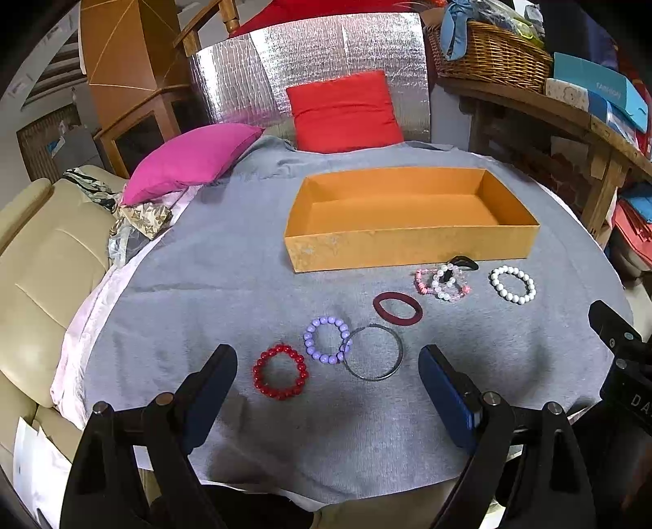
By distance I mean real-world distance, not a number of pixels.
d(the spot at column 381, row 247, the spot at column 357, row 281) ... 54 millimeters
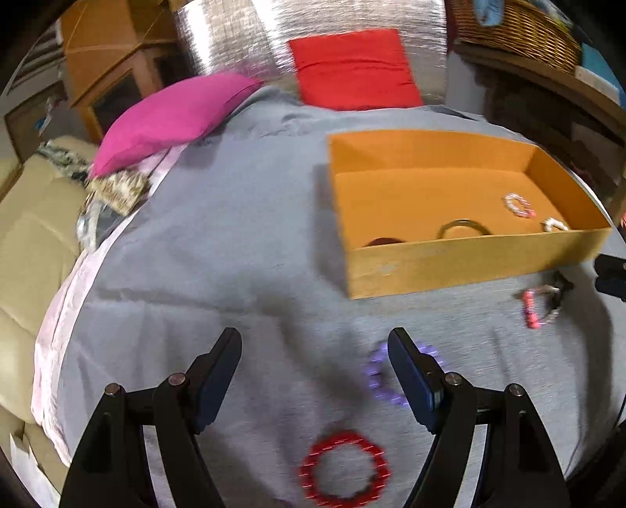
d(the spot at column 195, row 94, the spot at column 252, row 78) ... 228 millimeters
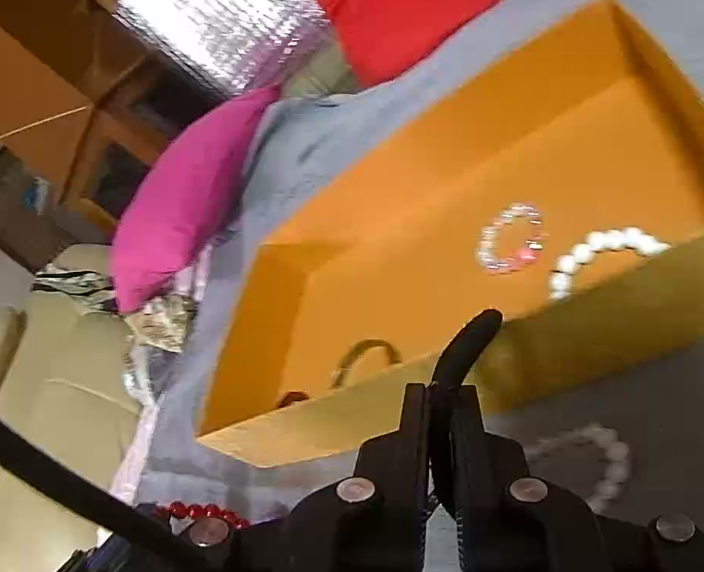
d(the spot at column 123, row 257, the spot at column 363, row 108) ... 488 millimeters
